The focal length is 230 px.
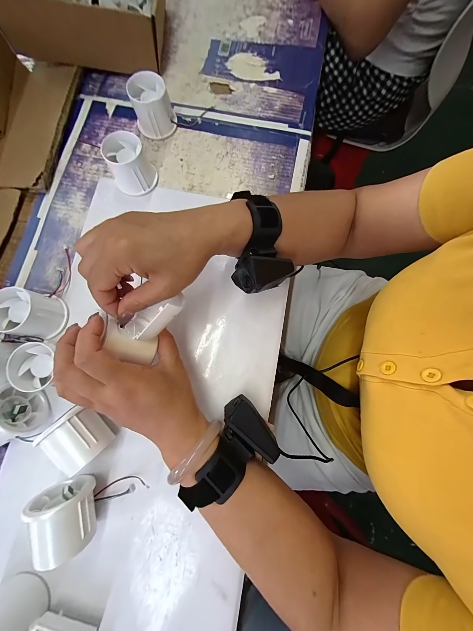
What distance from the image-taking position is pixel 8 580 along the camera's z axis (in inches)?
9.36

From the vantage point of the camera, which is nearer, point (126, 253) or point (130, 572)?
point (126, 253)

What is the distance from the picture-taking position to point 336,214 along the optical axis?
260 millimetres

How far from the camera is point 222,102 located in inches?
14.08

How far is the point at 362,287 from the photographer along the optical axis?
0.428 meters

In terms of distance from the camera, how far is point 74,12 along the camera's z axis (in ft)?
0.955

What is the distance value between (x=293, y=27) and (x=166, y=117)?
0.295 m

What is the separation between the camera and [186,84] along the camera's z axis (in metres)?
0.364

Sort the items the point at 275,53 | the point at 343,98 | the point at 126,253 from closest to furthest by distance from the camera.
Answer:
the point at 126,253 → the point at 275,53 → the point at 343,98

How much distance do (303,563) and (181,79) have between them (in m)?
0.634

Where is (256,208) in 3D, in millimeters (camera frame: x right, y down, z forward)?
(18, -99, 211)

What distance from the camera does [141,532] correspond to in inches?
9.93

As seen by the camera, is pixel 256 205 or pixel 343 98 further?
pixel 343 98

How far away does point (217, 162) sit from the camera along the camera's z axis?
33.8 centimetres

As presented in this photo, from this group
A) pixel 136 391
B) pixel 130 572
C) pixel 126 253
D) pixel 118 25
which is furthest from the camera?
pixel 118 25

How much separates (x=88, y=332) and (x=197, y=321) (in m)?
0.130

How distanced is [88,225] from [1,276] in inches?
5.14

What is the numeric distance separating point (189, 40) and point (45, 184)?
351 millimetres

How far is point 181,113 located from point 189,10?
22.4 cm

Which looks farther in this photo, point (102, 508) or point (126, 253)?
point (102, 508)

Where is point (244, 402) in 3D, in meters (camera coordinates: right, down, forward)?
(0.009, 0.090, 0.238)

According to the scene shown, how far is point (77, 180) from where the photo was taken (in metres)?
0.331

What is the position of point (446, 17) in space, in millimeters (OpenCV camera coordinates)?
(391, -555, 425)
